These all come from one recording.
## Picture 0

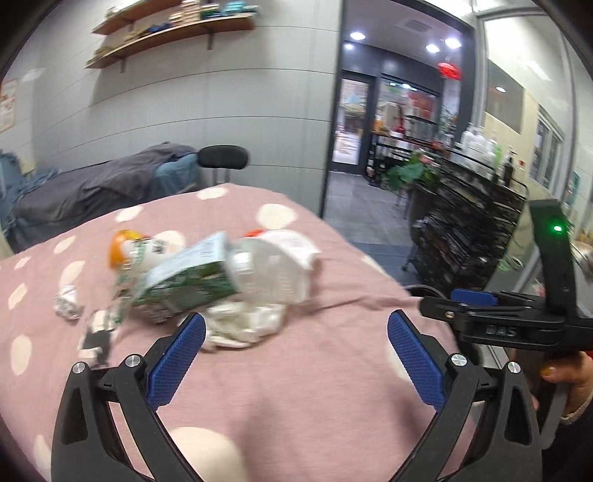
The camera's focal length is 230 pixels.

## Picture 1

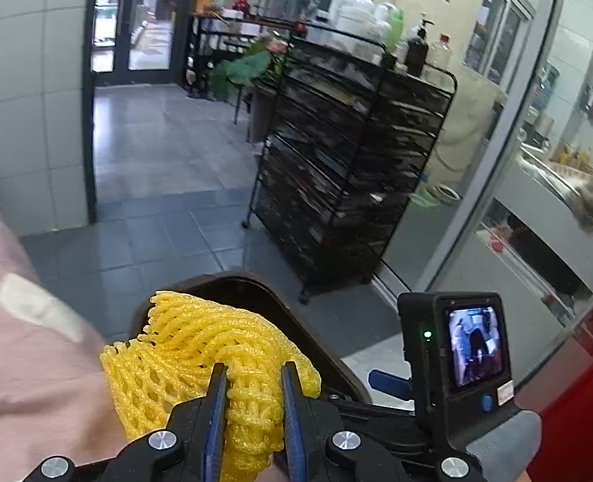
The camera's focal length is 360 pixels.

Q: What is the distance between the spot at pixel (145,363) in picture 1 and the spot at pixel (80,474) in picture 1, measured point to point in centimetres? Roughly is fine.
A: 5
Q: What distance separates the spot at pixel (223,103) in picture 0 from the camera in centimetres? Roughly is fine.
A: 106
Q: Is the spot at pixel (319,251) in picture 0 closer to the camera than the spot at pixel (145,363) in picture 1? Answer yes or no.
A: no
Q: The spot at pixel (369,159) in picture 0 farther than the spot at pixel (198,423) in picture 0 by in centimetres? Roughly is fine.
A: 399
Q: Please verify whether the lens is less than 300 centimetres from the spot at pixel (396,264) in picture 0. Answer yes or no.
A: yes
